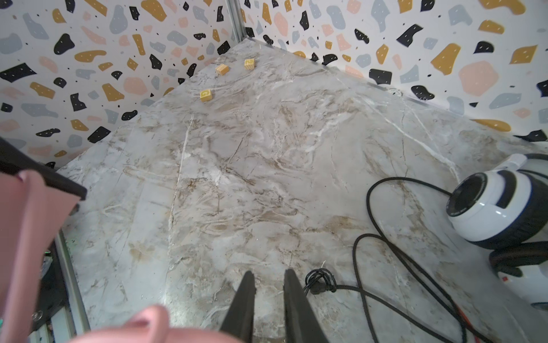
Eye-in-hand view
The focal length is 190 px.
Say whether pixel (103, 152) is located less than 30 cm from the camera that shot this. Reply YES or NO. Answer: NO
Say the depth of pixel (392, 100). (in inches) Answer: The camera is 17.5 in from pixel (392, 100).
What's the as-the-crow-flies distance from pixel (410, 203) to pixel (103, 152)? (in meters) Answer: It comes to 0.701 m.
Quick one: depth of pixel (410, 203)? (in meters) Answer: Depth: 0.321 m.
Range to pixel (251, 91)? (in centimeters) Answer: Roughly 53.7 cm.
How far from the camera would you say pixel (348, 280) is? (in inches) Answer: Roughly 11.0 in.
